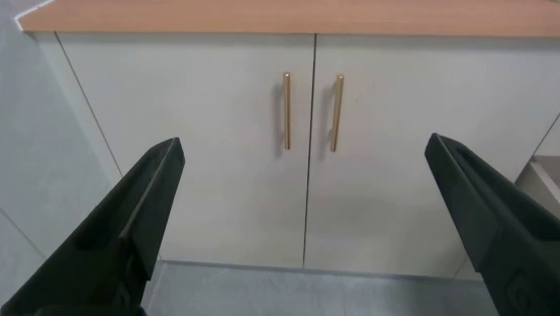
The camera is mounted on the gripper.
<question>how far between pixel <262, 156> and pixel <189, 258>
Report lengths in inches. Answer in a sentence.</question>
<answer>The vector from pixel <262, 156> to pixel <189, 258> has a length of 18.3 in.</answer>
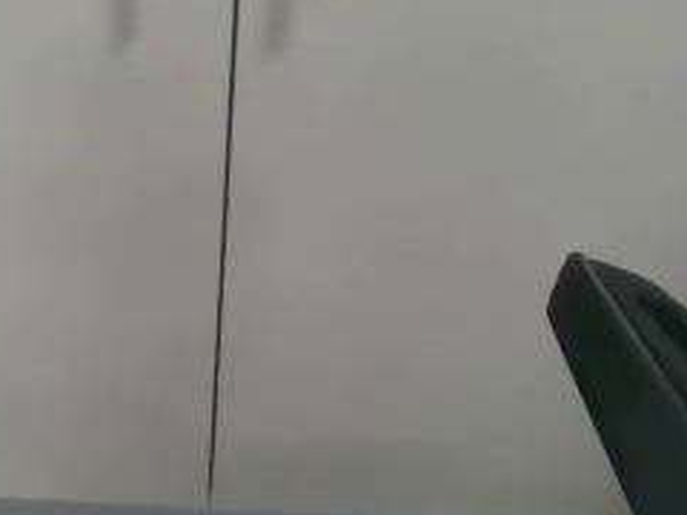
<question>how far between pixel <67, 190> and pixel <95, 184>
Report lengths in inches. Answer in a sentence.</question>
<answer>The vector from pixel <67, 190> to pixel <95, 184> has a length of 0.7 in.</answer>
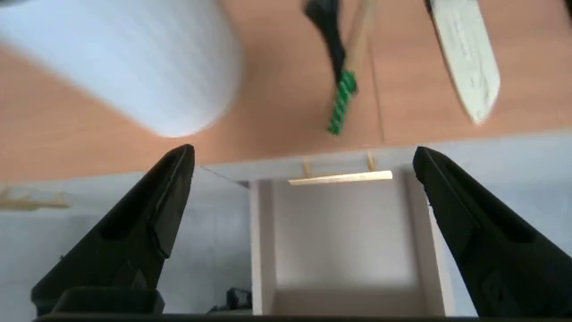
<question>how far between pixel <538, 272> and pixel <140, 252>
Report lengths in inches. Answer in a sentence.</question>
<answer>The vector from pixel <538, 272> to pixel <140, 252> has a length of 3.8 in.</answer>
